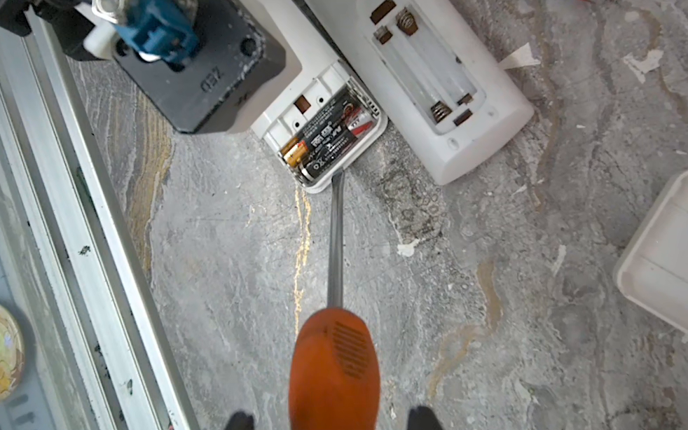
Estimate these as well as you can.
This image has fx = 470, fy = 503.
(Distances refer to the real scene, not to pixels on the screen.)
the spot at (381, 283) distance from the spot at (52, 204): 204 millimetres
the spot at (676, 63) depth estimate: 191 millimetres
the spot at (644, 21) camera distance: 192 millimetres
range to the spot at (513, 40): 206 millimetres
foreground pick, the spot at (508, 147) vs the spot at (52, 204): The spot at (508, 147)
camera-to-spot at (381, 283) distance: 231 millimetres
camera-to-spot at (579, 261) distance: 208 millimetres
